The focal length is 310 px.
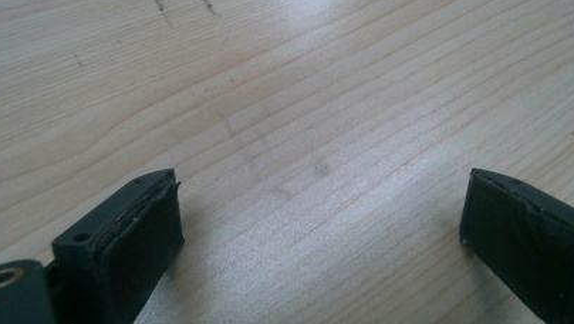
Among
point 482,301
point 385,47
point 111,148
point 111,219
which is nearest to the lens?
point 111,219

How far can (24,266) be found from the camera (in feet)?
0.176

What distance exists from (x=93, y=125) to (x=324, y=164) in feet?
0.299

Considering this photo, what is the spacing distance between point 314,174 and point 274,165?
0.048 feet

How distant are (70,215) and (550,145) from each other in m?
0.174

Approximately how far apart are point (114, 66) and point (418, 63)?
132mm

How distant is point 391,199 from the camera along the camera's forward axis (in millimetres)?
105

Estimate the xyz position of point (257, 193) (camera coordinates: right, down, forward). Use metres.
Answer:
(-0.010, 0.011, 0.107)

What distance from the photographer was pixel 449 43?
5.44 inches

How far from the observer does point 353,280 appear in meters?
0.093

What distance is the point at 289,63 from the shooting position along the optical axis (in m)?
0.133

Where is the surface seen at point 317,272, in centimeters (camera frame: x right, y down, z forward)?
(0.9, 3.4, 9.5)

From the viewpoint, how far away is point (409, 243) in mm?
98

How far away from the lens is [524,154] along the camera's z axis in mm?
112

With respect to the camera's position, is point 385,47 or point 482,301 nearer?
point 482,301

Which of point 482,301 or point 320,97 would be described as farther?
point 320,97

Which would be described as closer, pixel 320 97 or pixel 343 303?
pixel 343 303

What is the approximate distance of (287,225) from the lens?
10.1 centimetres

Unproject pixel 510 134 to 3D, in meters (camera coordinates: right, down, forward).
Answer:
(0.085, -0.011, 0.116)

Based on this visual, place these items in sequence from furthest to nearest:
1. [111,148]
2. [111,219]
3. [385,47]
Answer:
[385,47], [111,148], [111,219]

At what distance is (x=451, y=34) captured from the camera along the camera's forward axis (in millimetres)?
141

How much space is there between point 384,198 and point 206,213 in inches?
2.38
